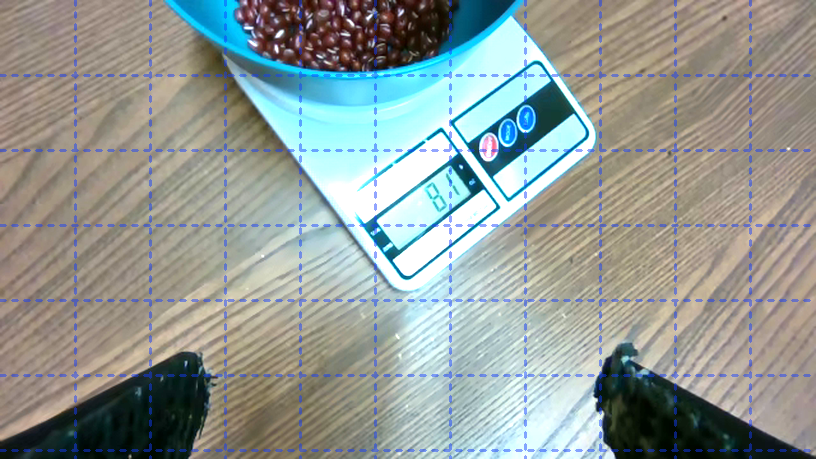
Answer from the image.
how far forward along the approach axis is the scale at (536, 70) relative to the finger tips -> approx. 18.7 centimeters
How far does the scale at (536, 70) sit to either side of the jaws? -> right: 7.4 centimeters
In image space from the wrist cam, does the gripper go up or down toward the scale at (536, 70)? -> up
